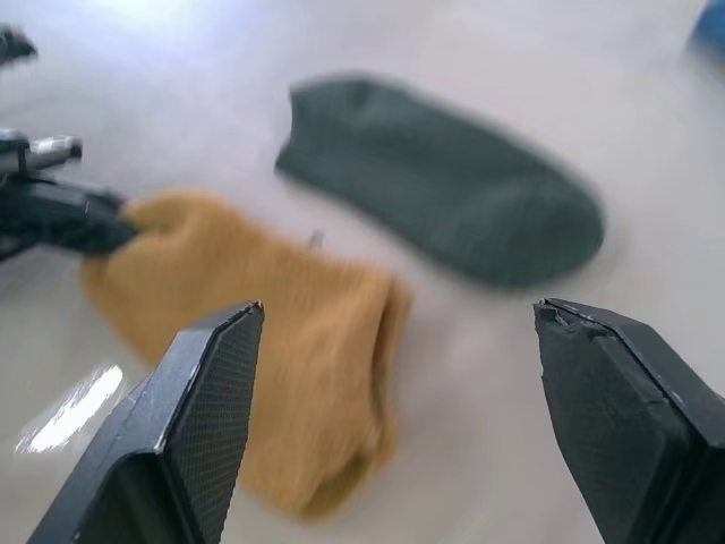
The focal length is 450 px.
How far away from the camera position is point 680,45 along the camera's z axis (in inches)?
9.79

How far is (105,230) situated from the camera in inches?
7.70

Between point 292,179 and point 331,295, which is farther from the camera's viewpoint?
point 292,179

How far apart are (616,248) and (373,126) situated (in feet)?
0.455

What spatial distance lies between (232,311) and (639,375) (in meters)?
0.073

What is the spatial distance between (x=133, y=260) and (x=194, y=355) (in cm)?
14.3

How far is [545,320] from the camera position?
0.097m

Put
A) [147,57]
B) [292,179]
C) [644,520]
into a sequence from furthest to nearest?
[147,57] > [292,179] > [644,520]

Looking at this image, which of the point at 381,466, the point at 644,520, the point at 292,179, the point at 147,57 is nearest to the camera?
the point at 644,520

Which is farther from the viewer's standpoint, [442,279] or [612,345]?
[442,279]

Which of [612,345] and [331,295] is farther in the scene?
[331,295]

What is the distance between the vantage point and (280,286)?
7.65 inches

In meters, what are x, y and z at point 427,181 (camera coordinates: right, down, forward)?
(0.035, -0.045, 0.225)

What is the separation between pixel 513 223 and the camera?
0.199 m

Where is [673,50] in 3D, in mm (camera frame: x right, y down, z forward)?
(177, -124, 248)

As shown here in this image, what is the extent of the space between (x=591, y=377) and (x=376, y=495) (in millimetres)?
103

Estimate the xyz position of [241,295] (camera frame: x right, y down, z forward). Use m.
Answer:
(-0.051, 0.010, 0.197)

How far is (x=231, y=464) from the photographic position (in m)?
0.077

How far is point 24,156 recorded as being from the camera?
0.687 ft

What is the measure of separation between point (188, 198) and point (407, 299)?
10.8 cm

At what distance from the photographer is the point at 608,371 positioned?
70mm

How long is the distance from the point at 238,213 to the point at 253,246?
0.062 feet

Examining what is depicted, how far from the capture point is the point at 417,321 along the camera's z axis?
192mm
